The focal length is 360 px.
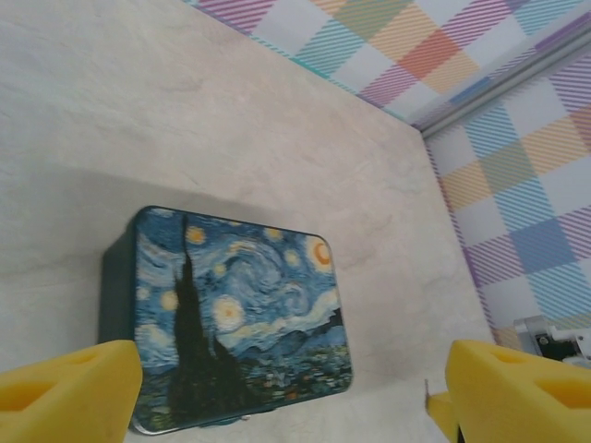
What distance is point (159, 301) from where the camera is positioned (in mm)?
207

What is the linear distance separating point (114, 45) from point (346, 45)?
1.246 ft

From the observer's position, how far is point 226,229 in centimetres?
25.7

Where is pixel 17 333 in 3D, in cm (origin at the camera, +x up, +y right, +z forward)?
(-6.7, -16.6, 21.8)

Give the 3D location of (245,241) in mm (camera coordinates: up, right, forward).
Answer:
(-14, -33, 265)

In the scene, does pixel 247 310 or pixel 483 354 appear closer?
pixel 483 354

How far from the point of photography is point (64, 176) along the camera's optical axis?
0.271 meters

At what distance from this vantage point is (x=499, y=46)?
67.5 centimetres

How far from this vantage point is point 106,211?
0.282 meters

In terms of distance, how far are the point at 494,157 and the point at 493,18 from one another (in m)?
0.282

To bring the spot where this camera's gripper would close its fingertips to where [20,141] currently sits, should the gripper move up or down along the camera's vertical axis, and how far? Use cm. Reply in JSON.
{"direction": "up", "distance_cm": 9.4}

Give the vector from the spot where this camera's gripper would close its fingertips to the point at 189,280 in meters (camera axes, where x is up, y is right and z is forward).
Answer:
(0.000, -0.063, 0.132)

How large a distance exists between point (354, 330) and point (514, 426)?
367 mm

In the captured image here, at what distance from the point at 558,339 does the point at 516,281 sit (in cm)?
51.5

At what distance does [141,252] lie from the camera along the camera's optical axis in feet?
0.690

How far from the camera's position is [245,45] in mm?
498

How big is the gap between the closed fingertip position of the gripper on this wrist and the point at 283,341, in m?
0.169

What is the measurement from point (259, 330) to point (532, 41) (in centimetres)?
77.6

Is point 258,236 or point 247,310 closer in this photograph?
point 247,310

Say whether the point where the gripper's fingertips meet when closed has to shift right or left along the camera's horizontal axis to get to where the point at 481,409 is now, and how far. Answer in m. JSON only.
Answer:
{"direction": "right", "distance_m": 0.041}

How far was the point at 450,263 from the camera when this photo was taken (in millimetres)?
672

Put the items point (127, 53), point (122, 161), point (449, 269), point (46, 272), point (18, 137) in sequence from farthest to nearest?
point (449, 269) → point (127, 53) → point (122, 161) → point (18, 137) → point (46, 272)

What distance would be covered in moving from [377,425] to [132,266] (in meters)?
0.323

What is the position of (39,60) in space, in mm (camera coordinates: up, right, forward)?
(132, -205, 293)

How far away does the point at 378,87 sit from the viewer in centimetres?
70.7

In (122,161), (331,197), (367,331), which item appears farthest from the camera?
(331,197)

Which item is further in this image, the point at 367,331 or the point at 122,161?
the point at 367,331
